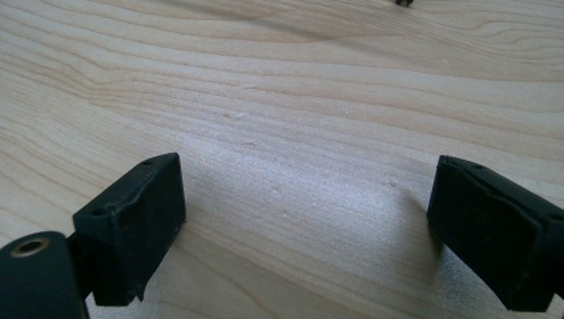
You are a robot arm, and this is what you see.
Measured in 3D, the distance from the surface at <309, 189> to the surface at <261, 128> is 3 cm.
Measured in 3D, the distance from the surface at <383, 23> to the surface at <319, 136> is 7 cm.
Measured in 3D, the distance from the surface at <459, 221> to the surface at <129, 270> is 8 cm.
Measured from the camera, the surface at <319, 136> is 11 cm away.
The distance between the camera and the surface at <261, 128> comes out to 12 cm.
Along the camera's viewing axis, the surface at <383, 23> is 14 cm out.
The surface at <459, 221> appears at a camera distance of 8 cm.
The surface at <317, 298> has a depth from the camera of 9 cm.
